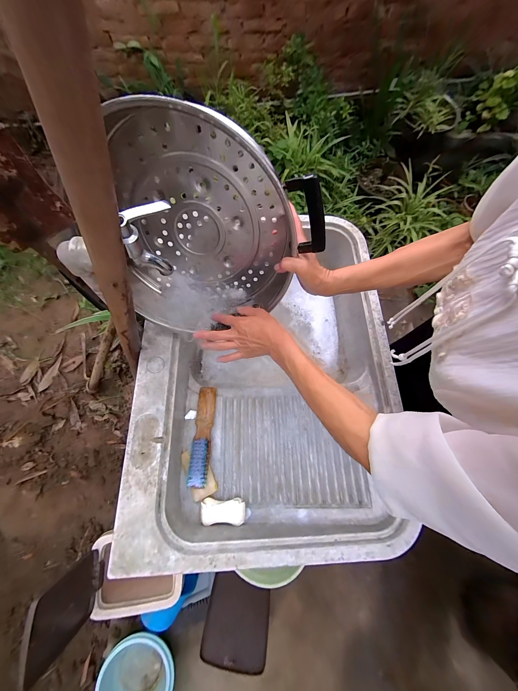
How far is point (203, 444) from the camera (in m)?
0.512
